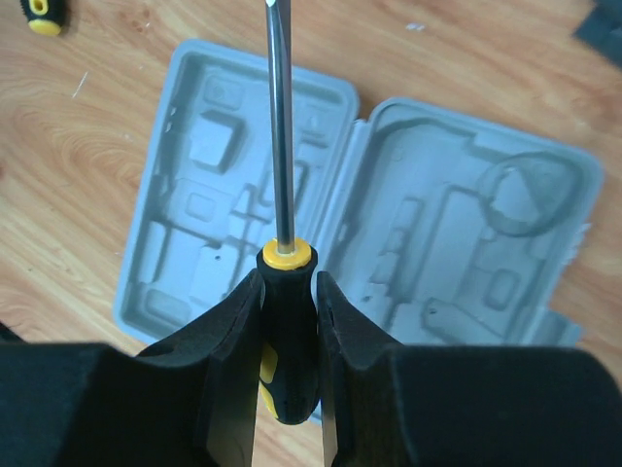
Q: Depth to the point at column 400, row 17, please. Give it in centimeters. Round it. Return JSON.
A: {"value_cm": 22}
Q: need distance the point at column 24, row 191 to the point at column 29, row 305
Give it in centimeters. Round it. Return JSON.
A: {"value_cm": 9}
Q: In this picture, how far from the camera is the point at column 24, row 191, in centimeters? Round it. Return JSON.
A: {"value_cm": 30}
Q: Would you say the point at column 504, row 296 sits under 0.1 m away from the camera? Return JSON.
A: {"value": false}
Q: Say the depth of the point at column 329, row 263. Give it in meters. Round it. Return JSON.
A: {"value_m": 0.23}
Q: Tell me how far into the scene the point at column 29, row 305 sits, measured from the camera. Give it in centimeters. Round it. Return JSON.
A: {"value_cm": 31}
